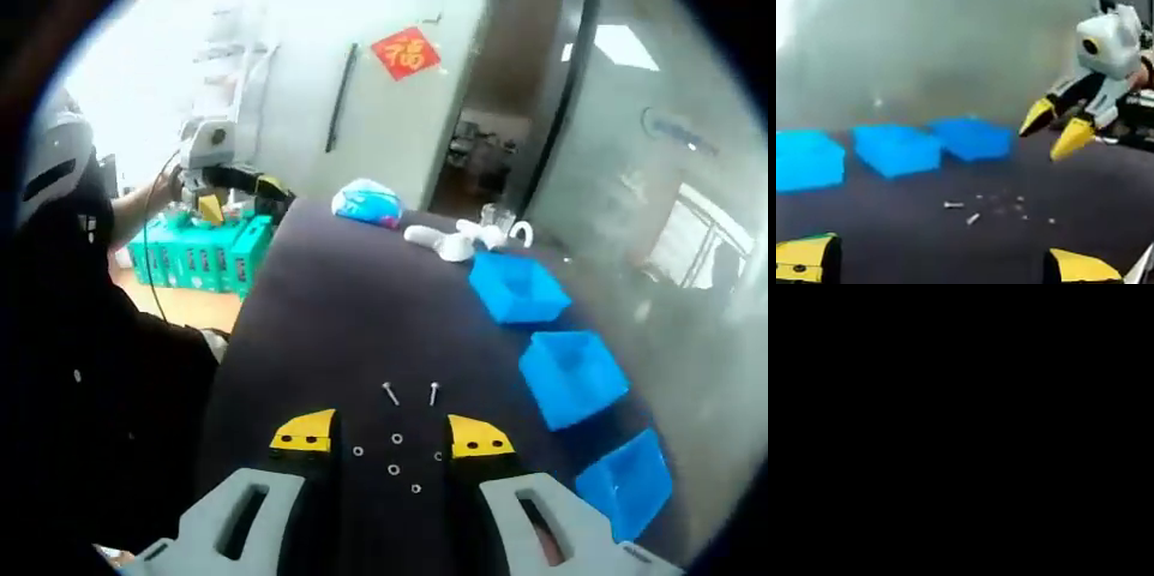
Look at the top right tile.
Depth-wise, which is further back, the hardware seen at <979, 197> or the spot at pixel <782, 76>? The spot at pixel <782, 76>
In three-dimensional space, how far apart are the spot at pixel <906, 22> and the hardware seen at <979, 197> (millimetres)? Roughly 582 millimetres
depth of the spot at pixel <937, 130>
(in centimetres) Roughly 67.4 centimetres
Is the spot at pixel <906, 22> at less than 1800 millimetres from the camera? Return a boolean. True
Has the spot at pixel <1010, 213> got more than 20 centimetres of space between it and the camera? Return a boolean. True
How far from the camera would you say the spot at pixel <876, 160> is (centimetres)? Roughly 49.0 centimetres
